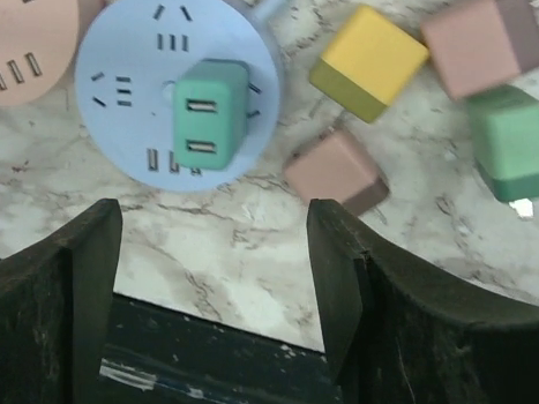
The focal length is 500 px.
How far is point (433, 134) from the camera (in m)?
0.27
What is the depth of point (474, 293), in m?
0.08
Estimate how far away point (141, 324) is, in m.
0.35
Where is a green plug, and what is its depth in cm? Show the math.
Pixel: (509, 116)
Endpoints: (503, 86), (521, 198)
Apparent size = √((521 - 503)² + (198 - 86)²) = 113 px
Physical size ≈ 5.3 cm
Depth = focal length × physical size / apparent size = 500 × 5.3 / 113 = 23.5 cm
